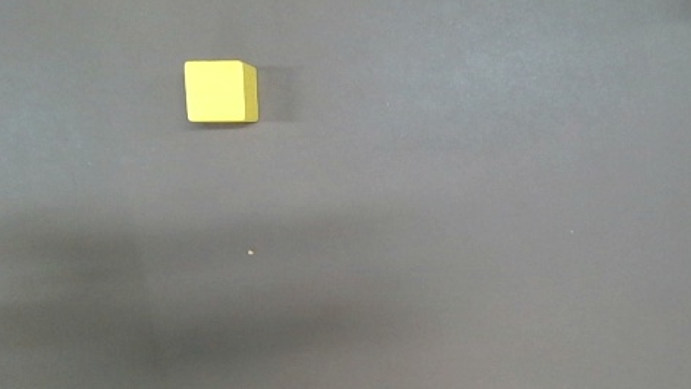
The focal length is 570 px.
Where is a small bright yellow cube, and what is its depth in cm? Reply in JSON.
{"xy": [219, 85], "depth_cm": 47.2}
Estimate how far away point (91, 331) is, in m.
0.571
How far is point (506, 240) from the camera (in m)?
0.549
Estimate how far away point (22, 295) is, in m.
0.564
